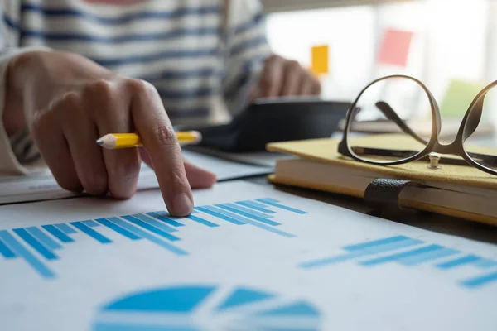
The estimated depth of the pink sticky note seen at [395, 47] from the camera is 1.64 m.
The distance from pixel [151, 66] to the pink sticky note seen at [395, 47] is 0.53 m.
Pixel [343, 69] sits 1.79 m from the camera.
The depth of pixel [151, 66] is 1.43 m.
